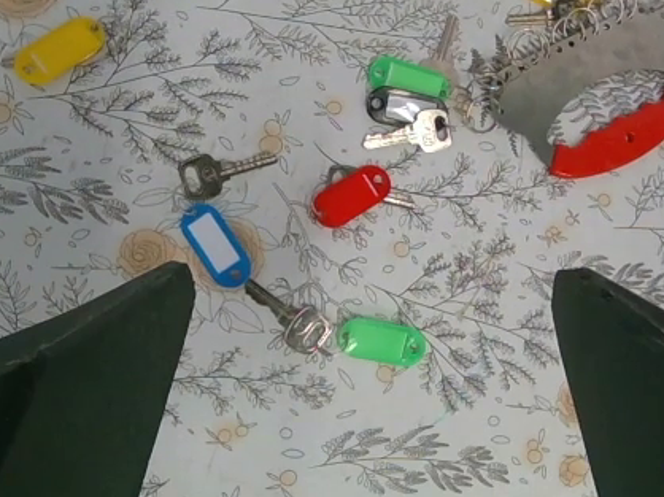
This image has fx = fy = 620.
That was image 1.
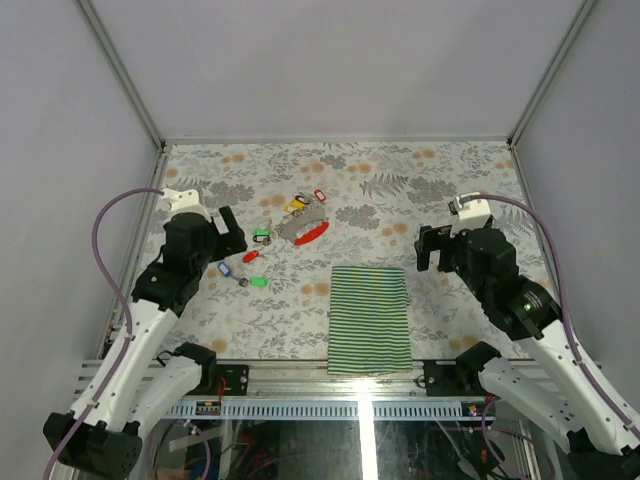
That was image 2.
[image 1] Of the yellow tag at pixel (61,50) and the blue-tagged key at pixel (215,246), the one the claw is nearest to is the blue-tagged key.
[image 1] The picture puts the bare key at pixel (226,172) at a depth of 0.335 metres.
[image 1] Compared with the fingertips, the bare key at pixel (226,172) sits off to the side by 0.082 metres to the left.
